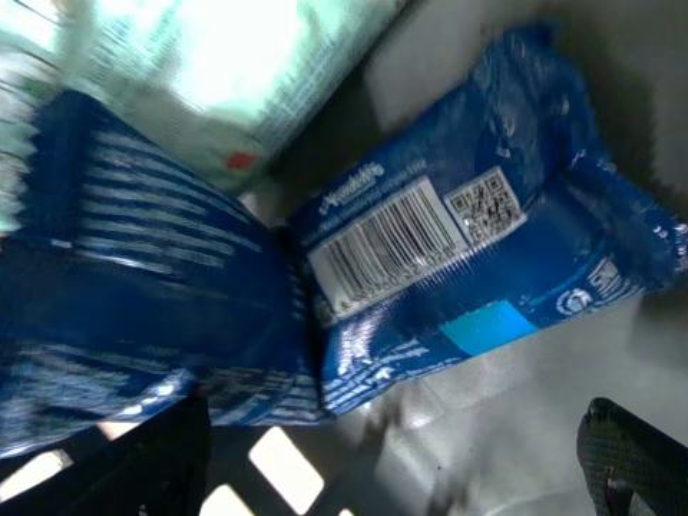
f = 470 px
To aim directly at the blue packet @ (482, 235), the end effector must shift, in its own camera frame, up.
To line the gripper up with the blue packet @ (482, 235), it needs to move 1.9 cm to the right.
